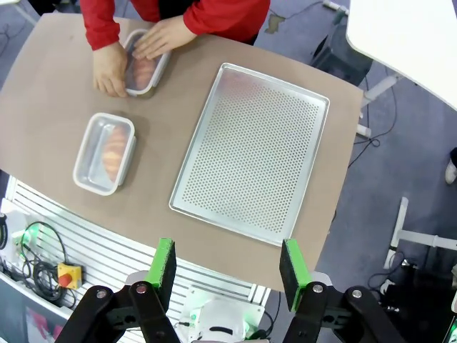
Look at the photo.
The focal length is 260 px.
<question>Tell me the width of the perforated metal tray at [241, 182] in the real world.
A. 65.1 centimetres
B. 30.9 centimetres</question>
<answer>B</answer>
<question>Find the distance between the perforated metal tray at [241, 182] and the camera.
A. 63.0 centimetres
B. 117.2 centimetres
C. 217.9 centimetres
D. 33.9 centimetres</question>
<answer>A</answer>
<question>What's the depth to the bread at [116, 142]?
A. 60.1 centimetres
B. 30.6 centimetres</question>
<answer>A</answer>
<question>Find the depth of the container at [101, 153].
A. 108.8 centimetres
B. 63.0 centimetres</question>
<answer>B</answer>
